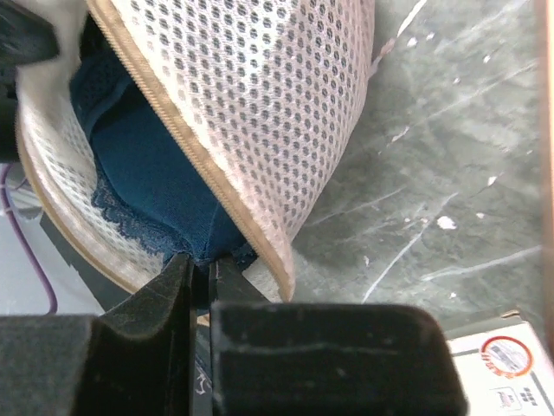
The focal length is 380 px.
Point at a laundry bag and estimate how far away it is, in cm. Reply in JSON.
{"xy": [189, 116], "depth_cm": 10.1}
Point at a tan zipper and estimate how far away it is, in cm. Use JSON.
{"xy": [163, 104], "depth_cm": 9.8}
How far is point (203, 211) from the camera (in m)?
0.15
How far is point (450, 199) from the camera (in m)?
0.19
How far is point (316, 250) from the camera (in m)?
0.23
